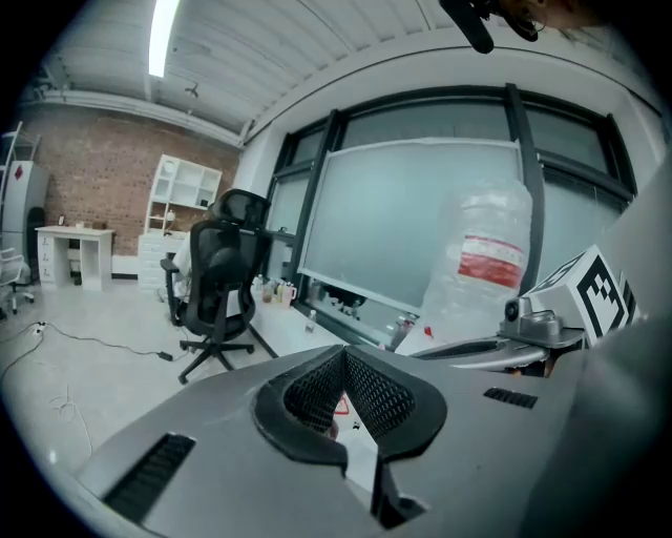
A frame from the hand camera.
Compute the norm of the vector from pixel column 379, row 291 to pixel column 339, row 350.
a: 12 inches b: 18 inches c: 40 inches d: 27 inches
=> c
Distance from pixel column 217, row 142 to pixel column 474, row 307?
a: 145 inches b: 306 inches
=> a
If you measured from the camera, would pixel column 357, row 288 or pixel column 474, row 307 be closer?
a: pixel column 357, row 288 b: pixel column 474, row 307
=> b
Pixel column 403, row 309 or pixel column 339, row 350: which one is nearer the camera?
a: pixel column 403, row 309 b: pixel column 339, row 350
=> b
